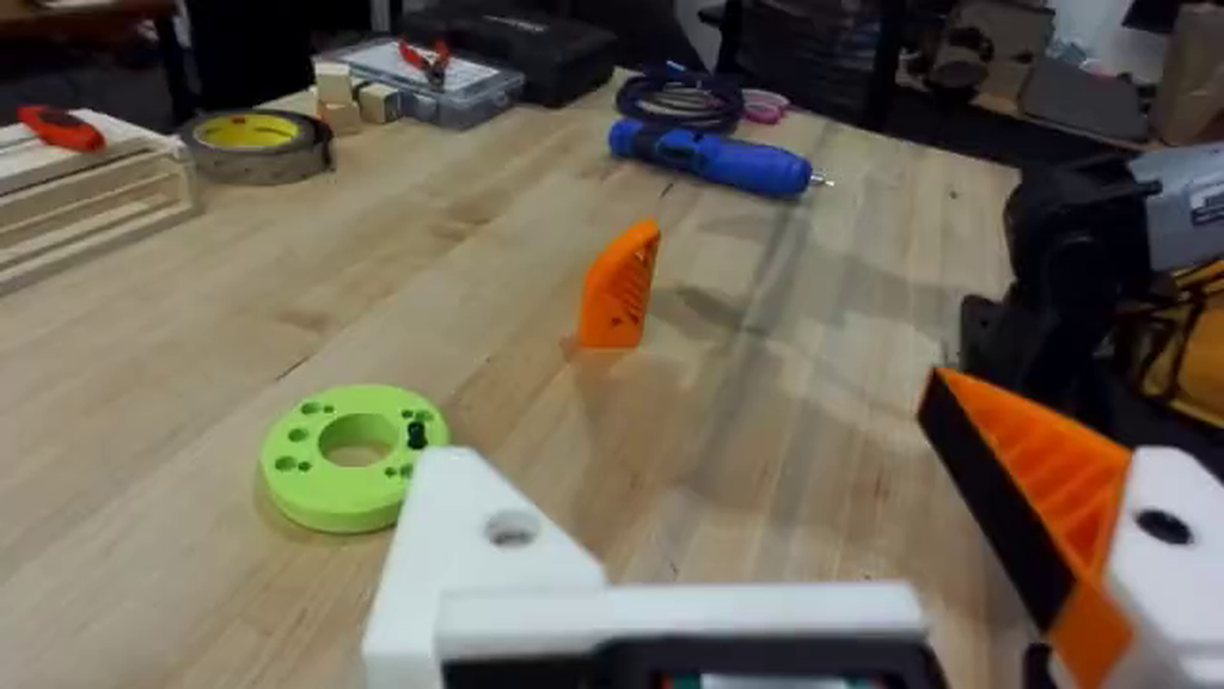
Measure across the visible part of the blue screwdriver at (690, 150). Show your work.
True size ≈ 23.5 cm
Endpoints: (611, 131), (826, 185)
Size in pixels = √((826 − 611)² + (185 − 131)²) = 222 px
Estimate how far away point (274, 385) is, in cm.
39.6
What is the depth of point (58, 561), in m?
0.295
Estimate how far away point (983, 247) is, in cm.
66.1
